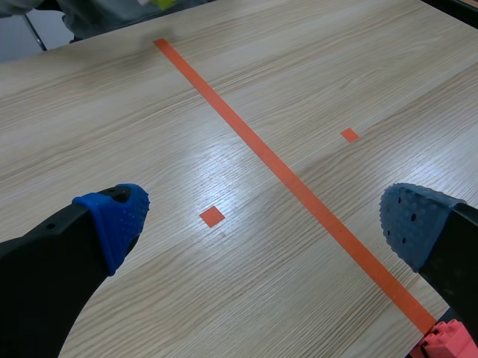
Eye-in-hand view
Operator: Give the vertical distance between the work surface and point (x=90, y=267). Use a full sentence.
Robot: Relative to the work surface, the height of point (x=90, y=267) is 7.9 inches.
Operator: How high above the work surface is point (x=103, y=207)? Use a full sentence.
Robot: Relative to the work surface, the height of point (x=103, y=207) is 8.2 inches.
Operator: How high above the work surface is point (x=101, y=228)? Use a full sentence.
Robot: Measured up from the work surface, point (x=101, y=228) is at 8.1 inches.
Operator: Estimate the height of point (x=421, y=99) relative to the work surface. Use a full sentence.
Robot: Point (x=421, y=99) is 0.0 inches above the work surface.
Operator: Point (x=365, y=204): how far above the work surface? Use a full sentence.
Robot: Point (x=365, y=204) is 0.0 inches above the work surface.
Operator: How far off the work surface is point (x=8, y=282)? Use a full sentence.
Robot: Relative to the work surface, the height of point (x=8, y=282) is 8.7 inches.
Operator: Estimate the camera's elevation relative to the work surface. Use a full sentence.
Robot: The camera is 11.3 inches above the work surface.
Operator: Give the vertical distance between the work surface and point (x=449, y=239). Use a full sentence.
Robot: Point (x=449, y=239) is 8.5 inches above the work surface.
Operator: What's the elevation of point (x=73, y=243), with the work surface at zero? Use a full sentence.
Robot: Relative to the work surface, the height of point (x=73, y=243) is 8.3 inches.
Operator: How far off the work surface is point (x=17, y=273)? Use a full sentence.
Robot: Point (x=17, y=273) is 8.7 inches above the work surface.
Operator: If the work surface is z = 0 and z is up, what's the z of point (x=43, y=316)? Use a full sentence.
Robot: Point (x=43, y=316) is 8.2 inches above the work surface.
